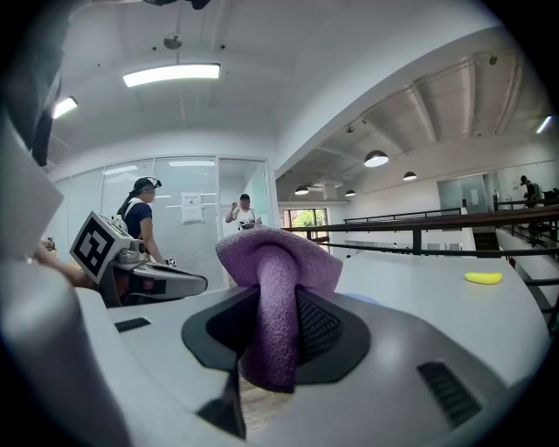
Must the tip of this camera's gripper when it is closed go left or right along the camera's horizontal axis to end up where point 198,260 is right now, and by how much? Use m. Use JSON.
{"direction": "left", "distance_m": 1.375}

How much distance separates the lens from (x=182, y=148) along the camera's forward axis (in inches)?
75.90

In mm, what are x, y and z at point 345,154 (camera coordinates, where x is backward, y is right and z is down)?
(-4504, 2555, -2611)

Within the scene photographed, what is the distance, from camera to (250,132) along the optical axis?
97.50 inches

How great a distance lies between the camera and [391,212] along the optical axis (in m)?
5.006

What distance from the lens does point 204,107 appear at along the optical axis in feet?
6.724

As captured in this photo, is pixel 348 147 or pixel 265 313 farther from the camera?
pixel 348 147

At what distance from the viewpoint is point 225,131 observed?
2269 mm

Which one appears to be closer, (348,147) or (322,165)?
(348,147)

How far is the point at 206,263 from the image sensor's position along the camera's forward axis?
205.8cm

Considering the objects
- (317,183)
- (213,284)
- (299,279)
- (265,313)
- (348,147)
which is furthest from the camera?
(317,183)

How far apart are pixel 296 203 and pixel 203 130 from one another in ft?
15.643

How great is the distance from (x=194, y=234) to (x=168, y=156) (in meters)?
1.484

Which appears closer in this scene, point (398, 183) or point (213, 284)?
point (213, 284)

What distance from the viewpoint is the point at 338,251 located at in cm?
697.8

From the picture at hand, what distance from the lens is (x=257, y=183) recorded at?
2754 millimetres

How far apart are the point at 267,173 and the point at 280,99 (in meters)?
1.683

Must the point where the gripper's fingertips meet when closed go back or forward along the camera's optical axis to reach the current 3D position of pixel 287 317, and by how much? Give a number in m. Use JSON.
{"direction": "back", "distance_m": 0.020}

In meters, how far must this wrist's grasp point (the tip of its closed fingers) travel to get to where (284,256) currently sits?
0.027

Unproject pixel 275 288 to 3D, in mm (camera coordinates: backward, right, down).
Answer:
(-95, -3, 51)

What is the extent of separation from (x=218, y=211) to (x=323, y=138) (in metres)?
2.030

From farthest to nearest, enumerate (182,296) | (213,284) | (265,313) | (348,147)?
(348,147) > (213,284) > (182,296) > (265,313)

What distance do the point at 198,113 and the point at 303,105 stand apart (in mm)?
2122

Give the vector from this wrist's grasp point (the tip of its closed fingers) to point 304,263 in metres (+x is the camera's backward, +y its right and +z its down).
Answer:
(-0.003, 0.028, -0.018)

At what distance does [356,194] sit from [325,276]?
7775 millimetres

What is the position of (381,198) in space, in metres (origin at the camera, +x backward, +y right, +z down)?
(-5.401, 4.892, -1.130)

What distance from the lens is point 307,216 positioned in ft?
22.542
